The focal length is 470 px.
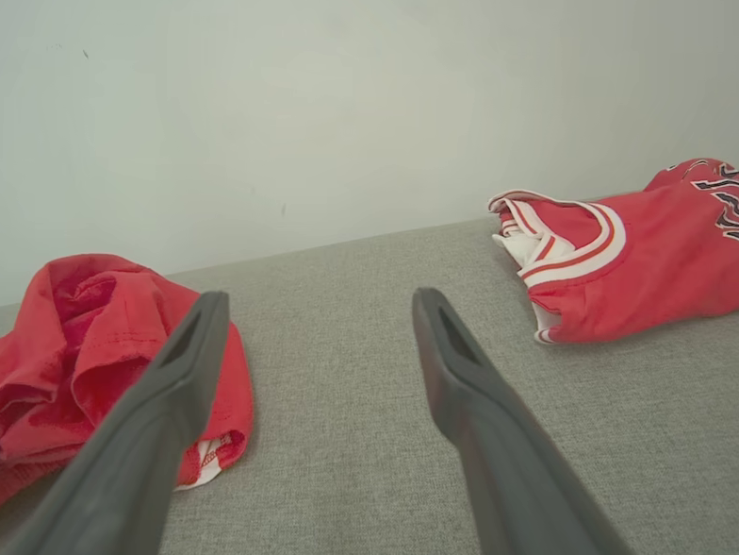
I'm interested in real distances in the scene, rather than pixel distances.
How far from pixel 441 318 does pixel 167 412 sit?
0.06 meters

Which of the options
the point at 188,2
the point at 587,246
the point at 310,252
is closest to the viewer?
the point at 587,246

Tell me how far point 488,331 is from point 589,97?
422 millimetres

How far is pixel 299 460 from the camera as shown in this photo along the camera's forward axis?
0.23 metres

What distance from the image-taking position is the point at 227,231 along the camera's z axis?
0.63 meters

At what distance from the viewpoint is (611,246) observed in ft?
0.97

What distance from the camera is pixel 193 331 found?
0.09 meters

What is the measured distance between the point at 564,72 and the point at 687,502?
1.675 feet

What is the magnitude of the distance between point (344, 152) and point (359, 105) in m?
0.06

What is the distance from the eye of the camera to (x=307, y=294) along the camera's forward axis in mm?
370

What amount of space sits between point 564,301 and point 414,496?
0.444 ft

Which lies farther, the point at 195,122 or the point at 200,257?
the point at 200,257

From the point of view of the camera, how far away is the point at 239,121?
1.872 feet

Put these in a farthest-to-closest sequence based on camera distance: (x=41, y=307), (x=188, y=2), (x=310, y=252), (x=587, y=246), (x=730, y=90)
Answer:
(x=730, y=90)
(x=188, y=2)
(x=310, y=252)
(x=587, y=246)
(x=41, y=307)

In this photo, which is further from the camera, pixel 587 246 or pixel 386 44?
pixel 386 44

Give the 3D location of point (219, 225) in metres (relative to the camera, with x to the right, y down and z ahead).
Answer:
(-0.210, -0.075, 0.627)

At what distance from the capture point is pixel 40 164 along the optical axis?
0.59 meters

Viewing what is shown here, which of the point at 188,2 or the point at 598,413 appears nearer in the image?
the point at 598,413

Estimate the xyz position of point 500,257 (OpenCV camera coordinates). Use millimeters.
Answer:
(104, -17, 372)

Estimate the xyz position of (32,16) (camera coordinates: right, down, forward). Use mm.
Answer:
(-404, -315, 514)

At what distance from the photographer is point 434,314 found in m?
0.10

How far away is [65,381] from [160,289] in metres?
0.08

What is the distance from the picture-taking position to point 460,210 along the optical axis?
0.62 m
